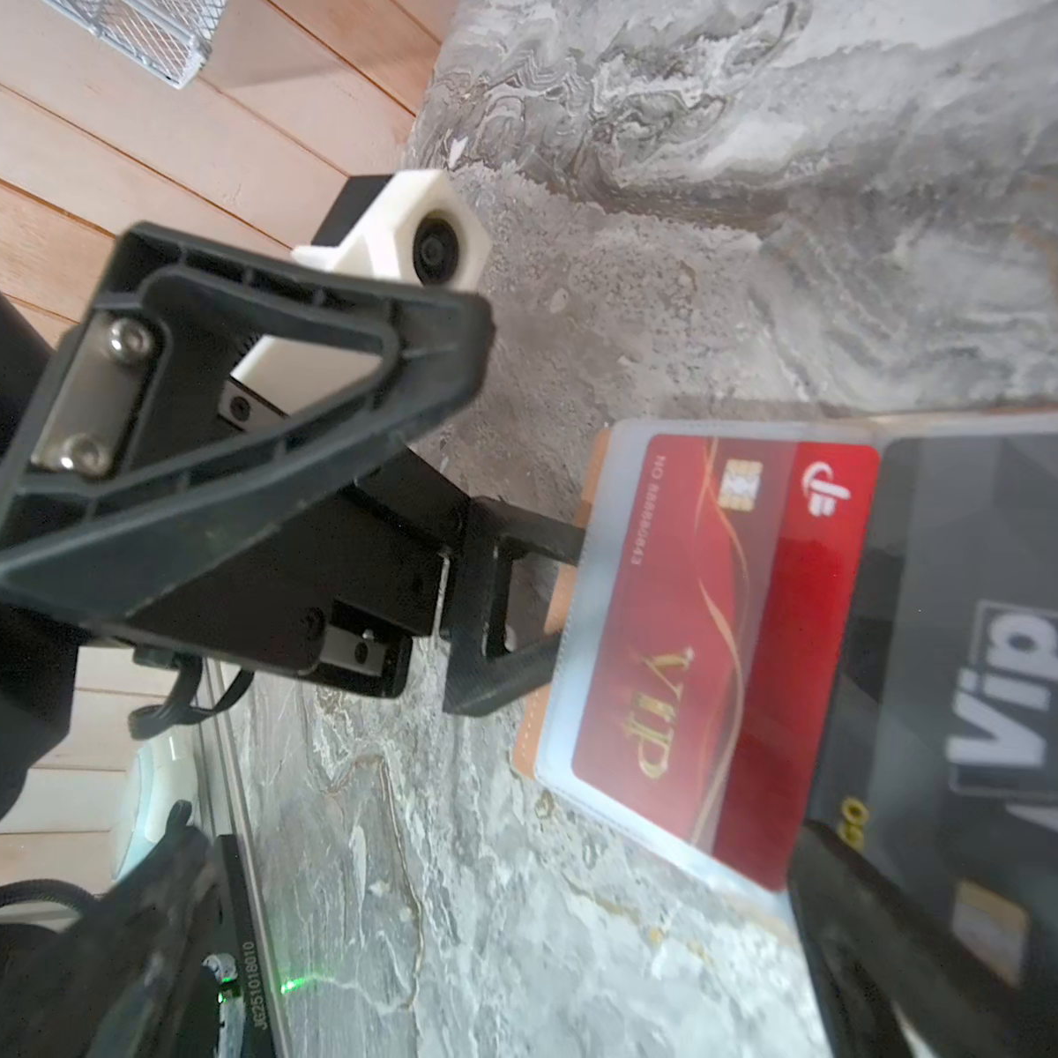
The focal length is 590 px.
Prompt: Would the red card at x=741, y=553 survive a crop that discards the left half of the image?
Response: yes

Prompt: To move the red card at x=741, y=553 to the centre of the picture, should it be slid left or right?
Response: left

